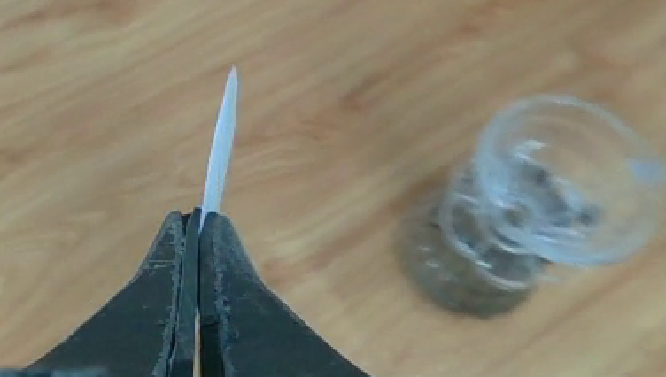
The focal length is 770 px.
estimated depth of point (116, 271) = 56 cm
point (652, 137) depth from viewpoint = 70 cm
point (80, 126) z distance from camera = 59 cm
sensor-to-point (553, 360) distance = 61 cm
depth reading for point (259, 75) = 64 cm
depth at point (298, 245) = 60 cm
